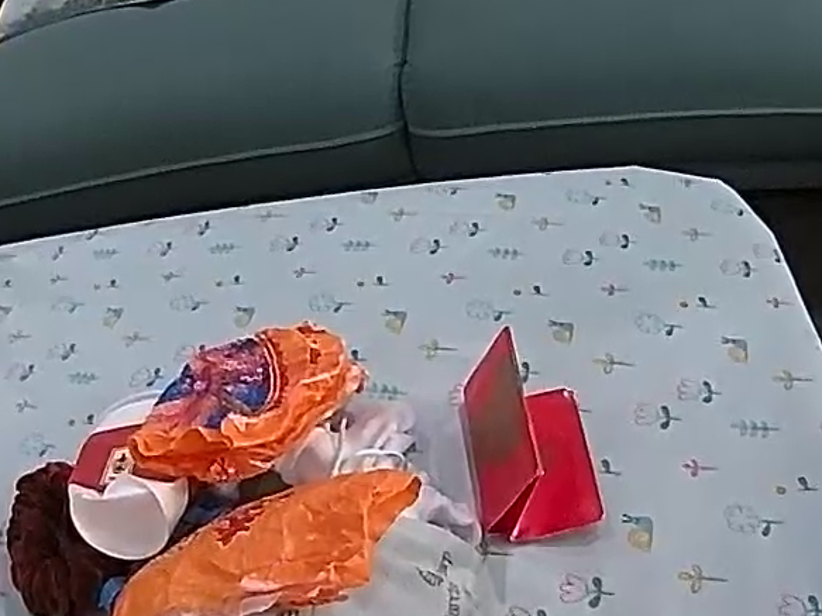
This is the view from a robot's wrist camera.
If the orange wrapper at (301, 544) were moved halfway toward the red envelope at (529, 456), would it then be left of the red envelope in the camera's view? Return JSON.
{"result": "yes"}
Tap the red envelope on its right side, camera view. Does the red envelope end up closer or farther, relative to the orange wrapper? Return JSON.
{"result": "closer"}
